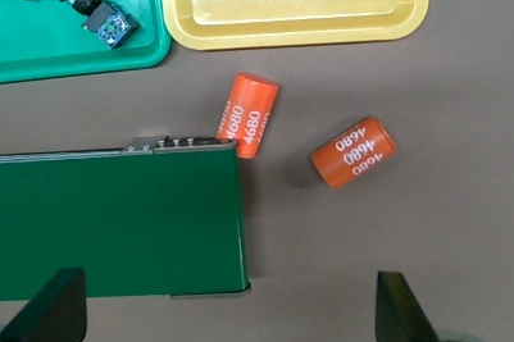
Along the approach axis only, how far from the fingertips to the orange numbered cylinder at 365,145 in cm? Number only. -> 34.6
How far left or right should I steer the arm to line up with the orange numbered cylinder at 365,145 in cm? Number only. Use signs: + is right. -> +11.4
